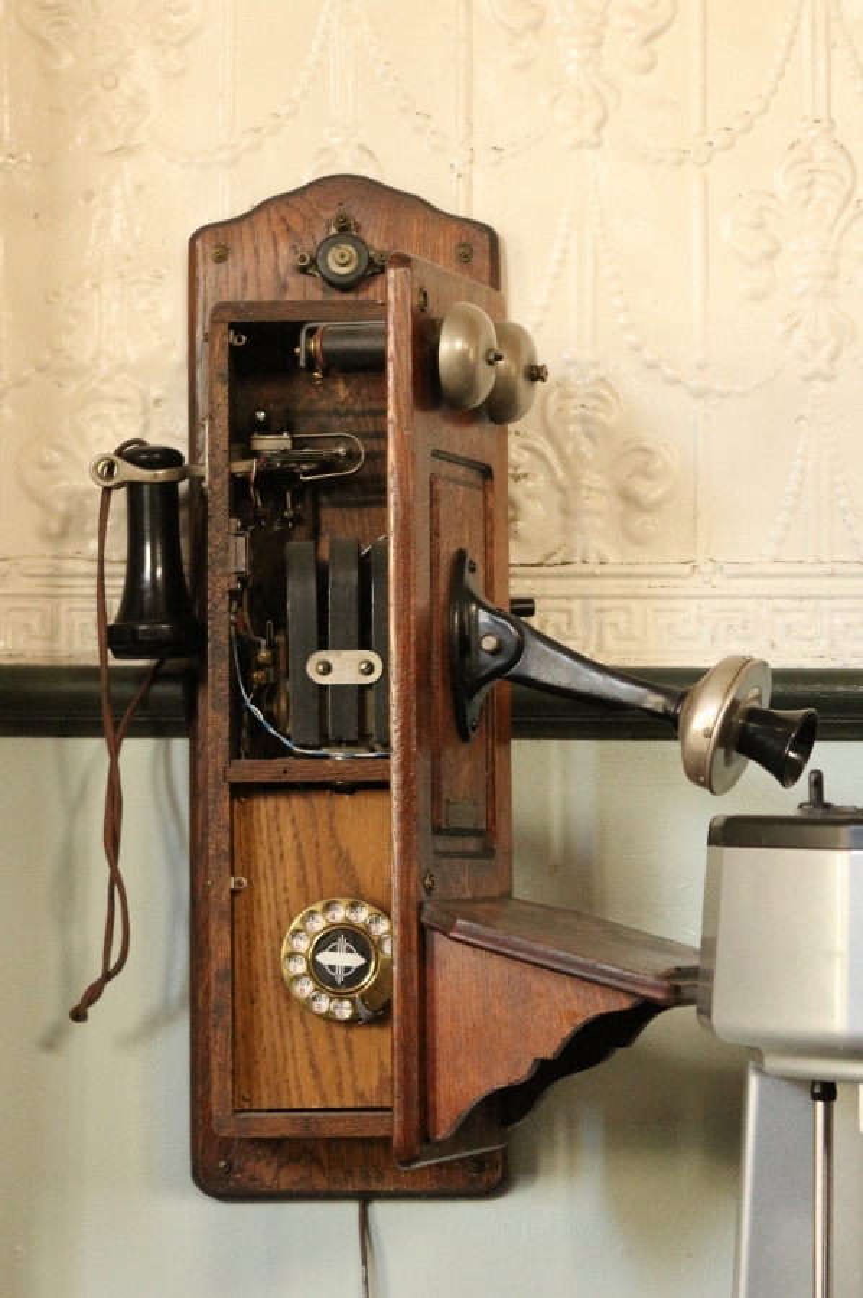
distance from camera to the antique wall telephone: 4.7 ft
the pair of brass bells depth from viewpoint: 4.3 ft
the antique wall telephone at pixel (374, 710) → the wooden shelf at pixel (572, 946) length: 0.8 ft
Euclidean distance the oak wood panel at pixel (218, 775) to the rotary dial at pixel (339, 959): 0.4 ft
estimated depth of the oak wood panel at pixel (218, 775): 4.7 ft
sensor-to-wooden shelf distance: 4.2 ft
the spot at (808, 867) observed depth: 3.9 ft
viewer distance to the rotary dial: 4.7 ft
